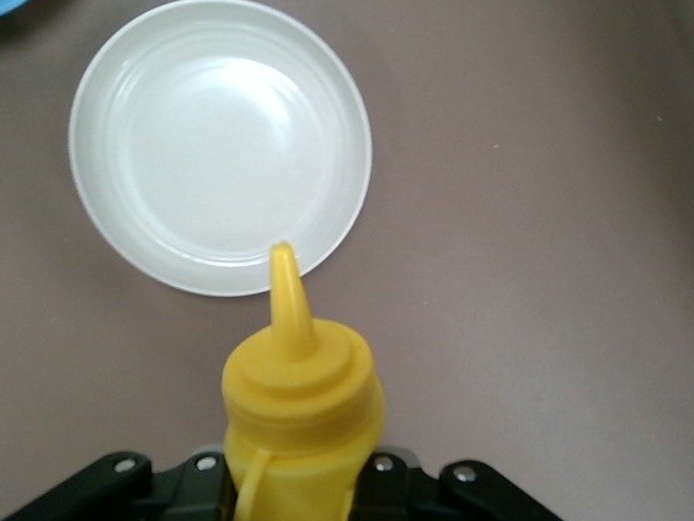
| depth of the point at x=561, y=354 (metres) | 0.440 |
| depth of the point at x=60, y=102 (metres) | 0.317 |
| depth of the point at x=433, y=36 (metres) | 0.356 |
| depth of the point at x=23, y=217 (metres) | 0.329 |
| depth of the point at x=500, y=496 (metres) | 0.105 |
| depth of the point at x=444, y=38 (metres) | 0.358 |
